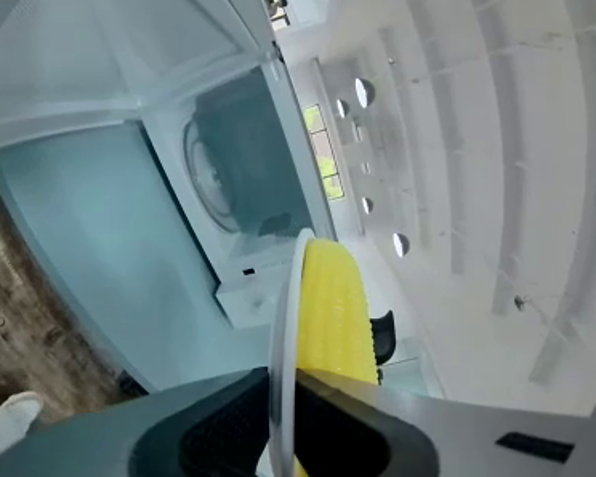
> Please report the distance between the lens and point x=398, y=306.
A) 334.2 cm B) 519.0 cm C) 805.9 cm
B
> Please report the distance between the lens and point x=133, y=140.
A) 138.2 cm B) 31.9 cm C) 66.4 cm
B
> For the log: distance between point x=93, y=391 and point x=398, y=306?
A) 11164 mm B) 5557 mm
B
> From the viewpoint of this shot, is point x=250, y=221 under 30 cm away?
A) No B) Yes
A
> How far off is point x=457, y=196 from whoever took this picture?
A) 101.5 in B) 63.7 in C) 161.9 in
C
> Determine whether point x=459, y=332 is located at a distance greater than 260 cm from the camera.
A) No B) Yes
B
